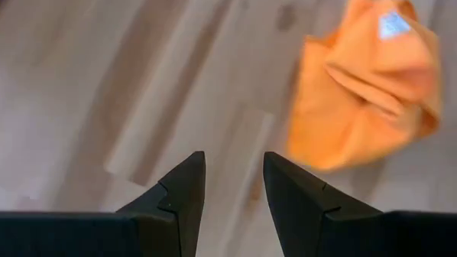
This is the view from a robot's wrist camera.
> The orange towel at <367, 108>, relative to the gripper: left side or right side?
right
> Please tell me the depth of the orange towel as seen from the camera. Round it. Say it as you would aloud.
twenty-two centimetres
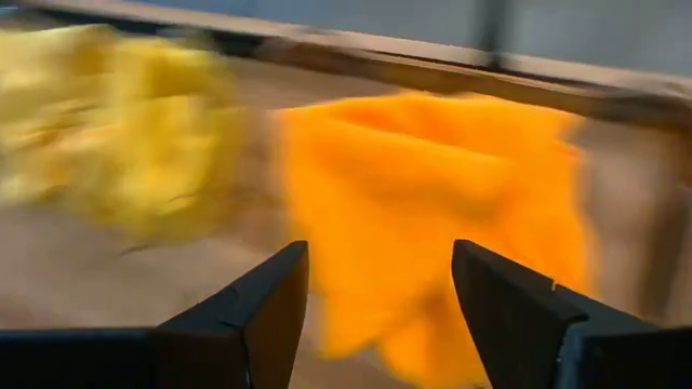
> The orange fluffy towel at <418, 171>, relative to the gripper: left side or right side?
right
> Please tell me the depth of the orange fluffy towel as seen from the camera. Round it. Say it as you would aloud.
twenty-one centimetres
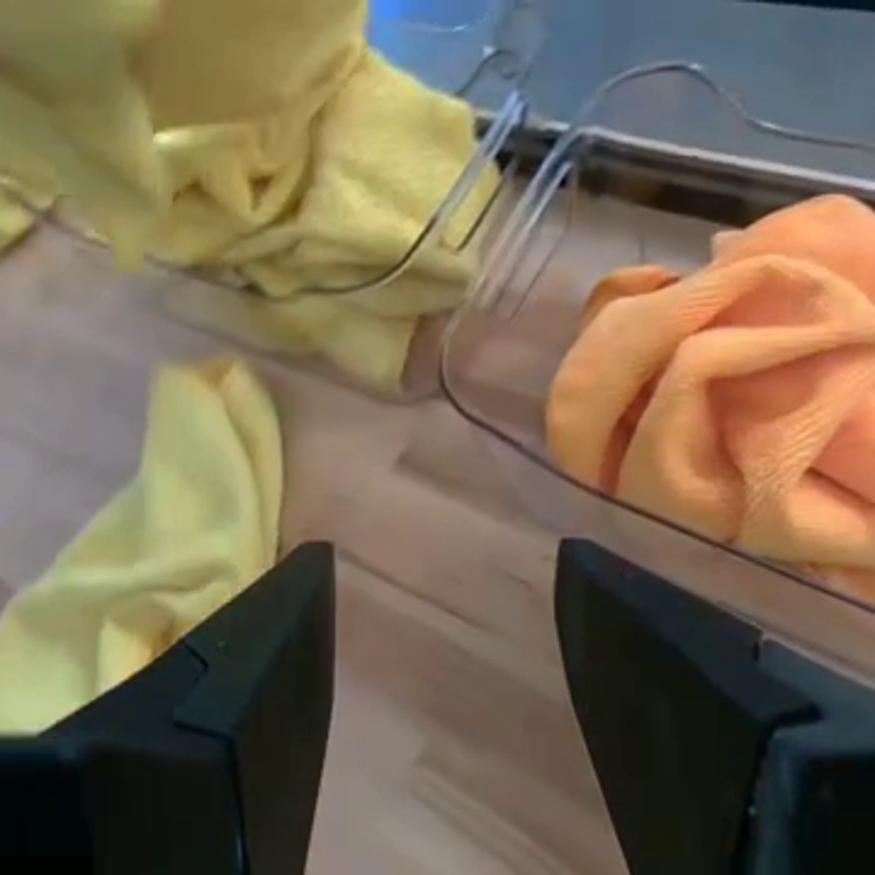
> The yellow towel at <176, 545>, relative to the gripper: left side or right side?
left
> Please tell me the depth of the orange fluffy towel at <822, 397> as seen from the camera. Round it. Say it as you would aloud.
twenty-four centimetres
